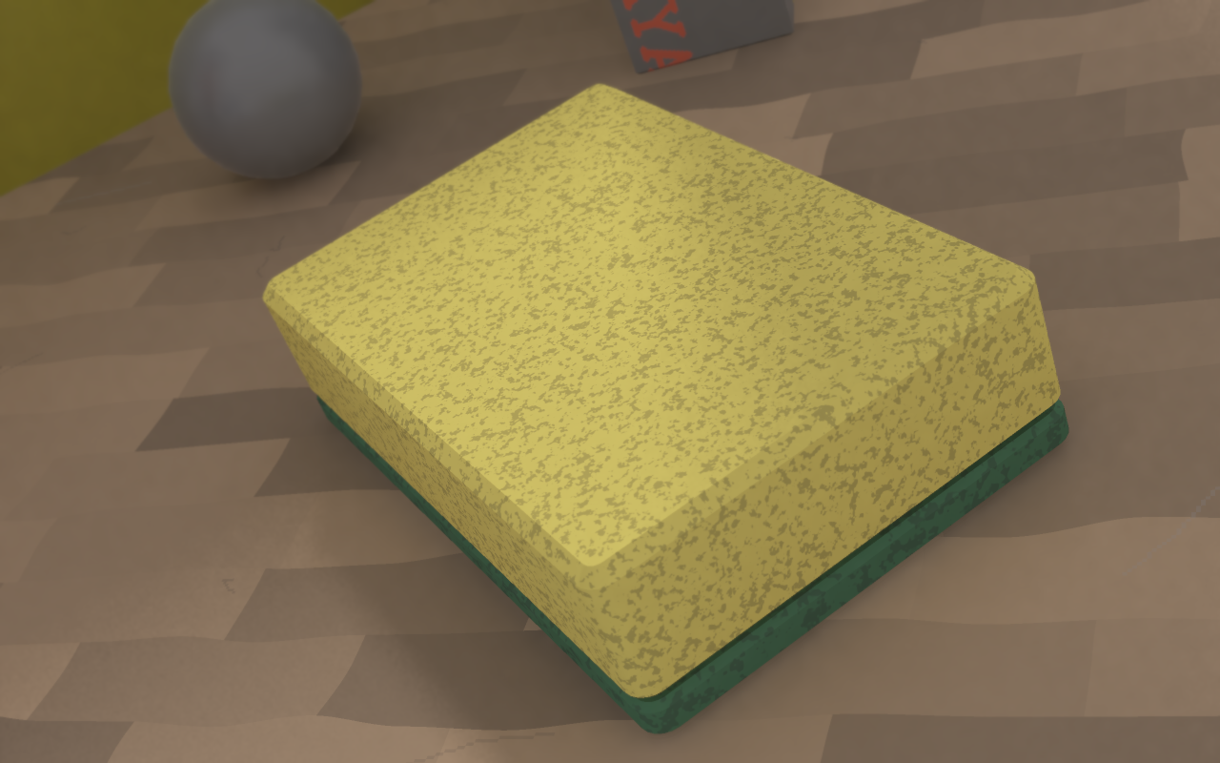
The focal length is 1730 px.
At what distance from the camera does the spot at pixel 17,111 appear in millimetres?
440 mm
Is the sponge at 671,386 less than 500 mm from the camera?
Yes
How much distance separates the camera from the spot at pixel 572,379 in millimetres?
241 mm
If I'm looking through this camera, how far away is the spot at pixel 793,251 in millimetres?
249 mm
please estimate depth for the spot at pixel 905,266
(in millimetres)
236 mm
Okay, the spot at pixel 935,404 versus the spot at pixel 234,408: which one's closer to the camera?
The spot at pixel 935,404
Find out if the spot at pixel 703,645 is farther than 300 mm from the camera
No
